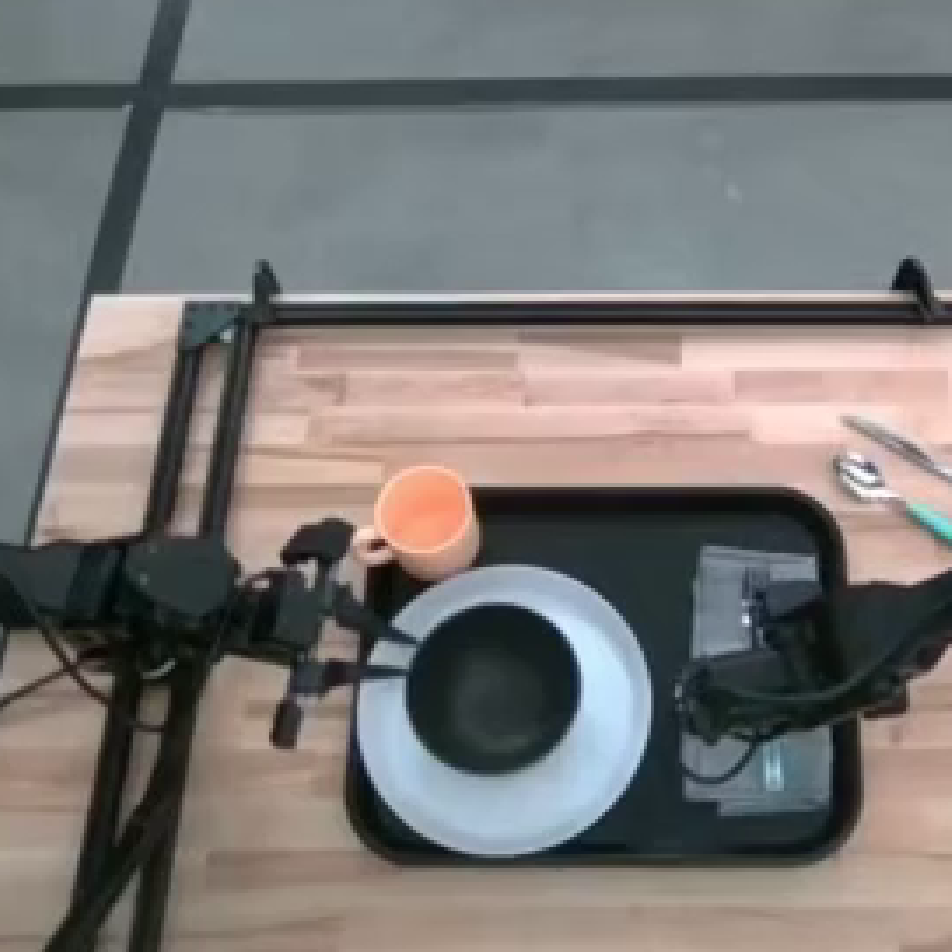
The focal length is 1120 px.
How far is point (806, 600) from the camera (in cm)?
91.4
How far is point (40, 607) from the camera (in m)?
0.837
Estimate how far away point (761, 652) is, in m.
0.810
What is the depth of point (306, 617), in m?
0.844
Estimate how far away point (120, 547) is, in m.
0.869
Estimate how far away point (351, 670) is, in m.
0.908
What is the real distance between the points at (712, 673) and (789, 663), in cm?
5.5
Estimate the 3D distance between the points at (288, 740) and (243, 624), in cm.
9.7
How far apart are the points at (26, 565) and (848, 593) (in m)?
0.616
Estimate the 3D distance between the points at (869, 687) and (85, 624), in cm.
58.1
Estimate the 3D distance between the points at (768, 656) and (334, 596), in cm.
36.5
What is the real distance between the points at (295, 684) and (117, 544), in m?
0.177
